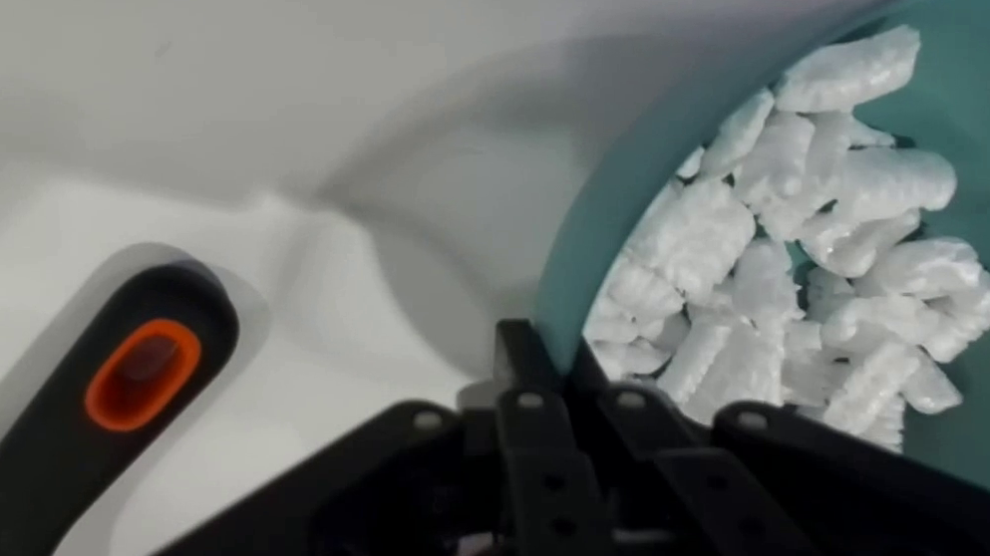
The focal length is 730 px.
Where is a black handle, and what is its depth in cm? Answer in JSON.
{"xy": [151, 351], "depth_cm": 20.9}
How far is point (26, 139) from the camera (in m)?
0.196
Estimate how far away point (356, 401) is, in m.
0.248
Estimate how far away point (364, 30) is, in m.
0.196
